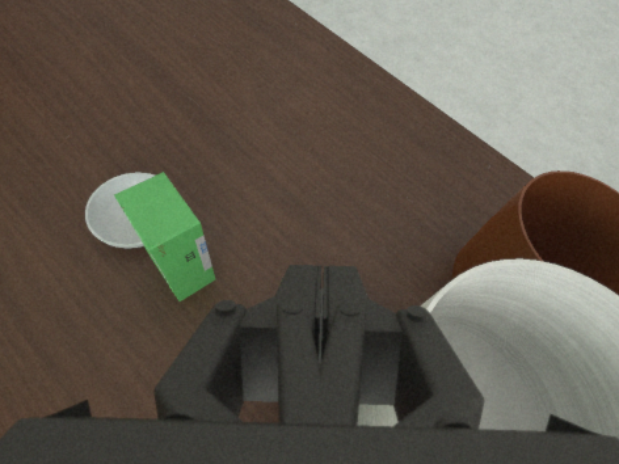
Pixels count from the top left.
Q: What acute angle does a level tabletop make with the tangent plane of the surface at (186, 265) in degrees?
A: 90
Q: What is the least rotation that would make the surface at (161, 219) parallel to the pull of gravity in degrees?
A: 90
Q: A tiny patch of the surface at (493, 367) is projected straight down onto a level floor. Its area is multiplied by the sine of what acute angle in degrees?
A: 90
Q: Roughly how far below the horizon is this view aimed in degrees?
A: 61
